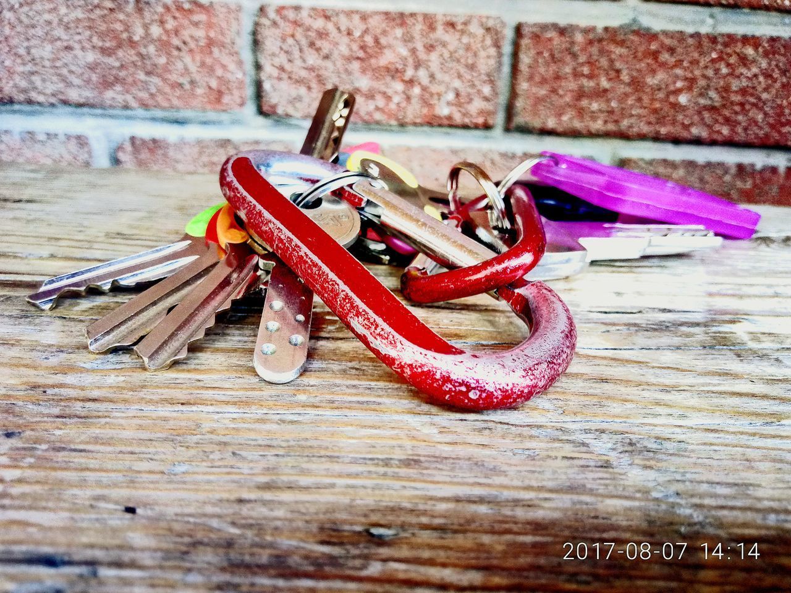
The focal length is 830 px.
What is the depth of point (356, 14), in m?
0.260
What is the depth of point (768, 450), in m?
0.146
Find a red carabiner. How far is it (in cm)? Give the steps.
Pixel: (394, 319)
Opposite edges: (220, 183), (545, 388)
Size in the image = √((545 - 220)² + (388 - 183)²) = 384 px
True size ≈ 7.1 cm
Depth = focal length × true size / size in the image = 830 × 7.1 / 384 = 15.3 cm
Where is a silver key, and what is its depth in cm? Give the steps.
Pixel: (120, 271)
Opposite edges: (27, 298), (204, 246)
Size in the image = √((204 - 27)² + (298 - 246)²) = 184 px
True size ≈ 4.1 cm
Depth = focal length × true size / size in the image = 830 × 4.1 / 184 = 18.5 cm
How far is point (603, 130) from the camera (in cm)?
27.7
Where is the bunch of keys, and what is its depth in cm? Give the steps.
Pixel: (311, 256)
Opposite edges: (28, 299), (748, 222)
Size in the image = √((748 - 28)² + (299 - 222)²) = 724 px
True size ≈ 15.2 cm
Depth = focal length × true size / size in the image = 830 × 15.2 / 724 = 17.4 cm
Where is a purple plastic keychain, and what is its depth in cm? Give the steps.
Pixel: (644, 194)
Opposite edges: (533, 166), (756, 225)
Size in the image = √((756 - 533)² + (225 - 166)²) = 231 px
True size ≈ 5.9 cm
Depth = focal length × true size / size in the image = 830 × 5.9 / 231 = 21.2 cm
